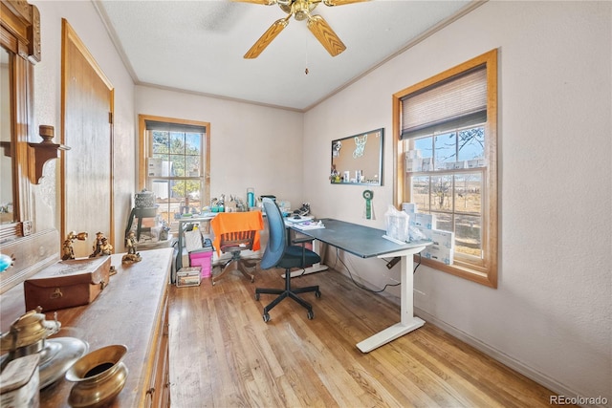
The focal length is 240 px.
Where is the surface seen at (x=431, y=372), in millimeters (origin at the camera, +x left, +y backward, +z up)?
(-839, -1579, -1124)

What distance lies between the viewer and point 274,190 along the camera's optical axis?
405cm

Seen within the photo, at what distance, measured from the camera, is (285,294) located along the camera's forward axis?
240cm

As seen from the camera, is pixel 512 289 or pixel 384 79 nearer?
pixel 512 289

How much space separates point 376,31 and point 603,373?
2.72 metres

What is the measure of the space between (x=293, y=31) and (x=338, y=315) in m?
2.60

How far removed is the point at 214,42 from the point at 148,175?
2003 millimetres

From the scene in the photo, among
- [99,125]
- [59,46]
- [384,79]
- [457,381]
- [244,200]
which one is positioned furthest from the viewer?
[244,200]

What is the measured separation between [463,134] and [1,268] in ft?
8.34

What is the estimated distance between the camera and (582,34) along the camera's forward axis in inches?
51.6

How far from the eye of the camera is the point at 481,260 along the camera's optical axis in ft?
6.04

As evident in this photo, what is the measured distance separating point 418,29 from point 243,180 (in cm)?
287

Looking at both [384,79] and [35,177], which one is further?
[384,79]

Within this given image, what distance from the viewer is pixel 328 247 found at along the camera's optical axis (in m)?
3.57

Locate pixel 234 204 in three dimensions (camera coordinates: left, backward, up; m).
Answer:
(1.11, -3.68, -0.01)

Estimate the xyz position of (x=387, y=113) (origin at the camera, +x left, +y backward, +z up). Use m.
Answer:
(-0.87, -2.52, 0.97)

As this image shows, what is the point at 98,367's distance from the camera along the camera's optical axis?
0.53 meters

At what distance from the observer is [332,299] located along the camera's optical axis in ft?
8.39

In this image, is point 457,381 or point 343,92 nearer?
point 457,381

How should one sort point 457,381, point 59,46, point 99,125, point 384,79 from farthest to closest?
point 384,79 > point 99,125 > point 457,381 > point 59,46

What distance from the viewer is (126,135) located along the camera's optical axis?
2.70m

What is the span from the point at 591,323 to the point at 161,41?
376cm

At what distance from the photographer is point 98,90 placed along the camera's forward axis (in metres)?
1.86
